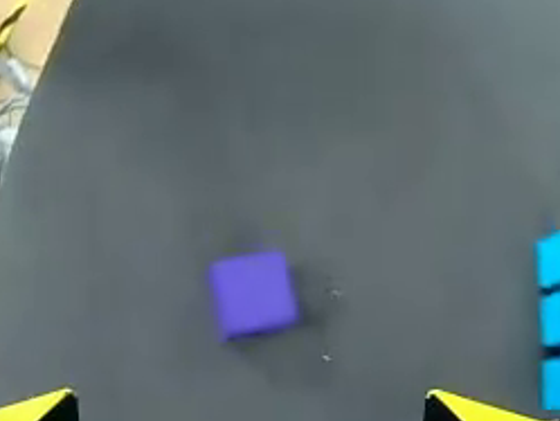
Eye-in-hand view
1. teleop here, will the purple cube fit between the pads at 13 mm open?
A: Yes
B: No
B
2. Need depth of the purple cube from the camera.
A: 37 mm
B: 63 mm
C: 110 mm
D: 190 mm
D
